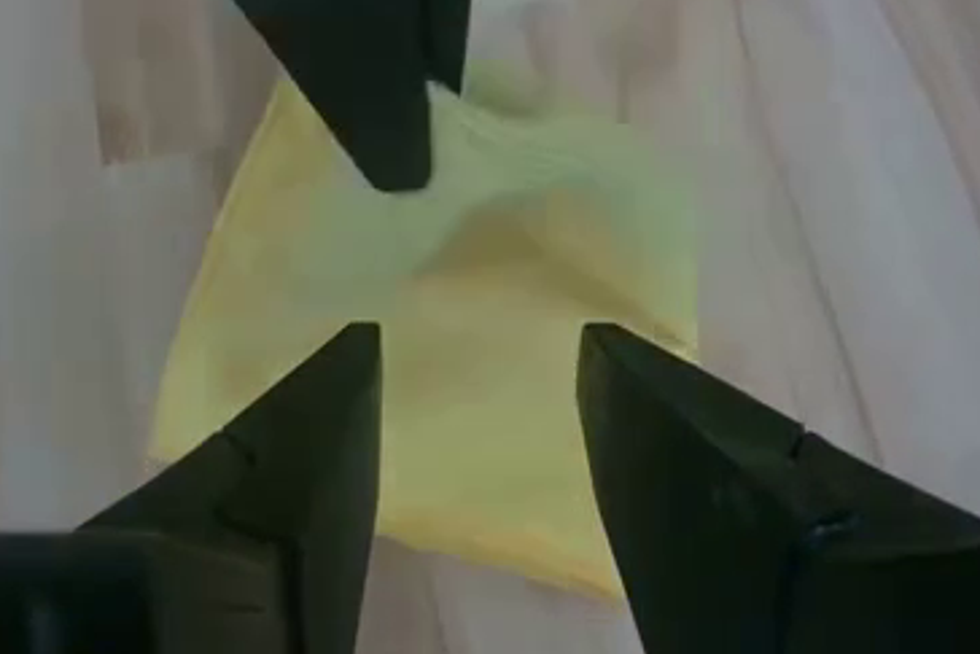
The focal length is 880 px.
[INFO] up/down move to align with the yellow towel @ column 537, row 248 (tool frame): Down by 2.3 inches.
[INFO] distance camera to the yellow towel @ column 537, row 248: 11.2 inches.
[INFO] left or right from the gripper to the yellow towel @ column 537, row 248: Right.
